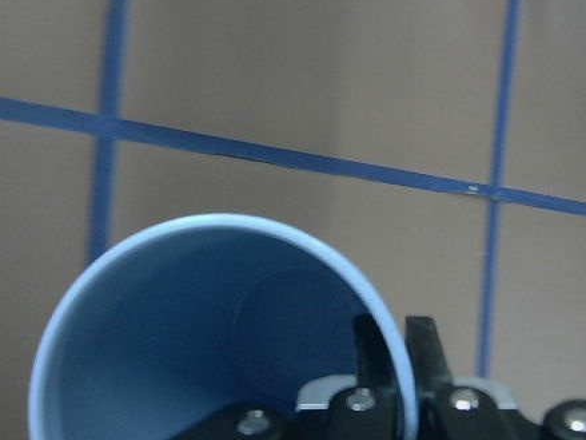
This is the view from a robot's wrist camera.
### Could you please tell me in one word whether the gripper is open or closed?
Closed

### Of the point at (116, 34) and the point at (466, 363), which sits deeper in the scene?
point at (466, 363)

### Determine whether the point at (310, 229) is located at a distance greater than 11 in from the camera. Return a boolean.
True

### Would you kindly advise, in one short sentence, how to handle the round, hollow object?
Hold it gently by its rim or side so that it isn't crushed.

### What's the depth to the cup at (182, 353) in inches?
7.7

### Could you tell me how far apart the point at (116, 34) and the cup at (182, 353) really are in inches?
6.8

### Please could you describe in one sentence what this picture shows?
A light blue cup is at a black gripper with metal screws, above a greyish-beige surface marked with crossing blue lines.

